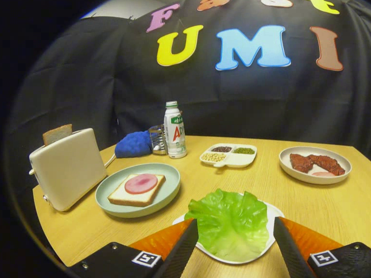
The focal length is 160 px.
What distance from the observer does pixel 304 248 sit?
0.179 ft

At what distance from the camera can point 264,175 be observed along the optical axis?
0.341 meters

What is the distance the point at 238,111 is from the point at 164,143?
0.395m

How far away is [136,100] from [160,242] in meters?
1.106

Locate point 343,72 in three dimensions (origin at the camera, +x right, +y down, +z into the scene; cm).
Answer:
(66.7, -41.5, 39.5)

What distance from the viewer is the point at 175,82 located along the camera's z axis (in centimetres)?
87.8

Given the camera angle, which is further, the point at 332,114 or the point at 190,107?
the point at 190,107

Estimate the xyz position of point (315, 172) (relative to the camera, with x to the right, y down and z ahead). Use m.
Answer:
(0.311, 0.089, 0.280)

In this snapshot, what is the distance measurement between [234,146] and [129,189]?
39.0 centimetres

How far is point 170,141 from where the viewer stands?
0.537m

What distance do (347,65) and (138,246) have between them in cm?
95.7

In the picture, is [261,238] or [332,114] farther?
[332,114]

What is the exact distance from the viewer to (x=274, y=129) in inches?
25.90

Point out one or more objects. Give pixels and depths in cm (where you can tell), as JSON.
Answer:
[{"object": "white tray", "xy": [274, 215]}, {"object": "bottle", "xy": [175, 130], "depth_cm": 52.3}, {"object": "green plate", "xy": [169, 190]}, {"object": "toaster", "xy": [67, 169]}, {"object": "greens", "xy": [230, 222]}, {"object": "bread", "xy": [136, 193], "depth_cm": 30.2}]

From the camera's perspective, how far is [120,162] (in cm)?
58.1

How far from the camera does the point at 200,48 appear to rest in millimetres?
751

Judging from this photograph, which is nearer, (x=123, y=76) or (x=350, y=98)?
(x=350, y=98)

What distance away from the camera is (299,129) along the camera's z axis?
1.936 ft
